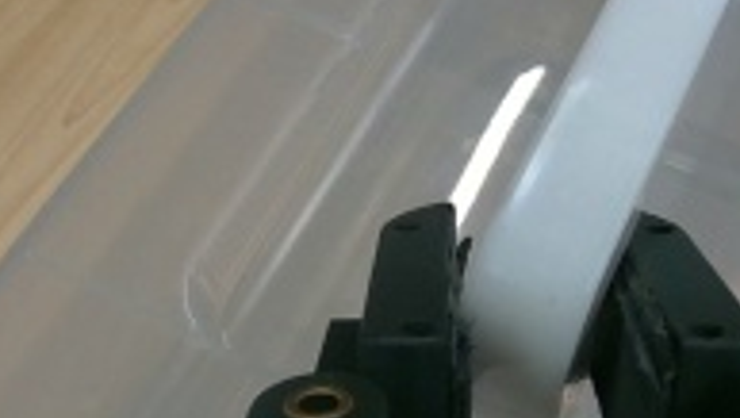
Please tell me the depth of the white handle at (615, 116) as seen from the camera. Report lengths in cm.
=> 10.4 centimetres
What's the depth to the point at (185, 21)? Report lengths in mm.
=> 391 millimetres
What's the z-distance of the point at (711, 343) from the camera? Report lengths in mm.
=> 76 millimetres
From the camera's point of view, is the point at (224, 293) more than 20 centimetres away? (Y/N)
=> Y
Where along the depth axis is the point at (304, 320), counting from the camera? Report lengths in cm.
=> 32.6 centimetres
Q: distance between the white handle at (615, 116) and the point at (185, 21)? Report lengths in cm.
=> 31.6 centimetres
